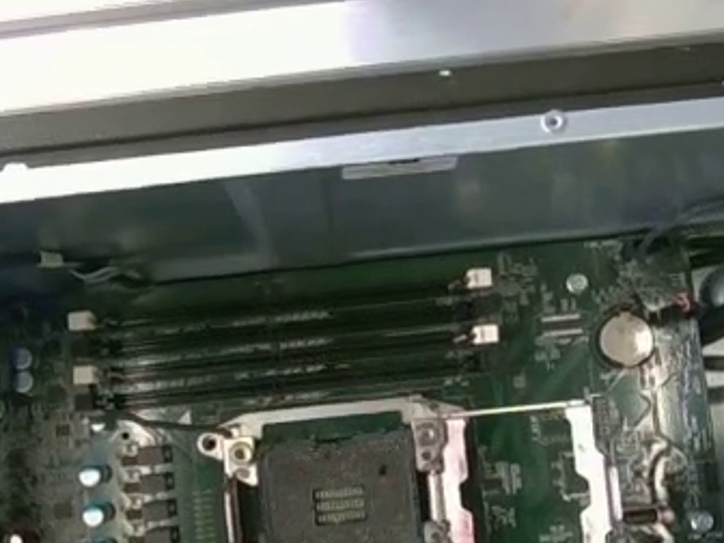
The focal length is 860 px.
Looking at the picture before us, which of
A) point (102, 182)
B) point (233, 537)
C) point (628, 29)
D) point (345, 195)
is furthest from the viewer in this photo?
point (628, 29)

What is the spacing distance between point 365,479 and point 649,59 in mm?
185

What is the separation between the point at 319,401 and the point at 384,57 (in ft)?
0.493

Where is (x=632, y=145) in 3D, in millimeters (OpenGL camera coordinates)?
(69, 32, -224)

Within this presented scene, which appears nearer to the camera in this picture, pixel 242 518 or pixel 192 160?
pixel 192 160

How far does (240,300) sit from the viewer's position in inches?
12.94

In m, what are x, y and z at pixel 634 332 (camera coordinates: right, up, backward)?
(0.102, -0.023, -0.323)

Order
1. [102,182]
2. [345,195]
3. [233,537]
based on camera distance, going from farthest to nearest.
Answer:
[233,537]
[345,195]
[102,182]

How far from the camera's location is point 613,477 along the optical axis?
318 millimetres

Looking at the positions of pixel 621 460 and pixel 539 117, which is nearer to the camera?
pixel 539 117

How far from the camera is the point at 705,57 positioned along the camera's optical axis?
7.41 inches

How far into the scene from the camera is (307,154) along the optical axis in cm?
18.5

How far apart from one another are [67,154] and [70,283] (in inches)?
5.66

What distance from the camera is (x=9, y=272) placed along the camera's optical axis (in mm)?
287

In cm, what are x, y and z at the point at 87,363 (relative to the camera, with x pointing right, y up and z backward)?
(-10.1, -3.4, -30.9)

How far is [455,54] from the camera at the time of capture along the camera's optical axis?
37.2 cm

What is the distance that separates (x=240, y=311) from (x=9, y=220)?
0.103 meters

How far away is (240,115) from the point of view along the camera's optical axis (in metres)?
0.185

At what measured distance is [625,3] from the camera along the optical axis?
1.224 ft

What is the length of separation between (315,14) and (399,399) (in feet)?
0.557

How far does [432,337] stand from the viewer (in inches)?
12.76

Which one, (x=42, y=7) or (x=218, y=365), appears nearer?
(x=218, y=365)

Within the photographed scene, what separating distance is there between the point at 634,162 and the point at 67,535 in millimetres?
238
